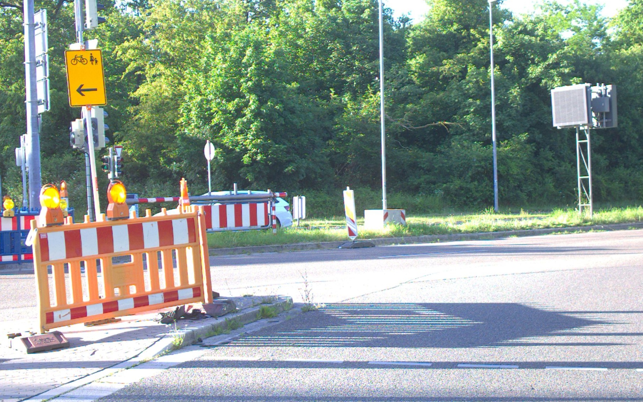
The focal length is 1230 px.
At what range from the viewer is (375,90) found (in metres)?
67.2

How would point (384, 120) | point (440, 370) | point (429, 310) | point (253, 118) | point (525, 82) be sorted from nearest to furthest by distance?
point (440, 370) < point (429, 310) < point (253, 118) < point (384, 120) < point (525, 82)

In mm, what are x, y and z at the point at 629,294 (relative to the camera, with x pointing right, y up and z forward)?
(3948, -1194, 15785)

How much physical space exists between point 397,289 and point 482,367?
673 cm

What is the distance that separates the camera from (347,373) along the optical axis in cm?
957

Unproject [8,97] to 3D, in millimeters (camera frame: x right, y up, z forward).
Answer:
(-17495, 5777, 68630)

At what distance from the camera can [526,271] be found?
1907 cm

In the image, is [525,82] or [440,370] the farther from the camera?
[525,82]

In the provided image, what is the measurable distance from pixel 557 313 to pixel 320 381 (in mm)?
5261

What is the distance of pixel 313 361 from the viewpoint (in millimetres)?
10093

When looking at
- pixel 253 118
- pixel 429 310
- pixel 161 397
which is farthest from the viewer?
pixel 253 118

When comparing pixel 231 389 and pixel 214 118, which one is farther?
pixel 214 118

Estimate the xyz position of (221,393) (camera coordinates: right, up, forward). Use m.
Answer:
(-0.70, -1.34, 8.61)

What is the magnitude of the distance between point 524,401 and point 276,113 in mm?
47139

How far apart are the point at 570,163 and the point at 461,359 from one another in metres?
56.5

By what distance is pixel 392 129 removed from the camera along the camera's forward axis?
59725 millimetres

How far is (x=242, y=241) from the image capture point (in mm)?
26266

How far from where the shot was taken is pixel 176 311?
1353 centimetres

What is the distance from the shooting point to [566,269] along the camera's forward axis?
1961 centimetres

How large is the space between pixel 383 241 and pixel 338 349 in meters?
17.4

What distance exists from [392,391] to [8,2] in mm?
68607

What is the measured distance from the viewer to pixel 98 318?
11.3 metres

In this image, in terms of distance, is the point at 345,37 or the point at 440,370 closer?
the point at 440,370
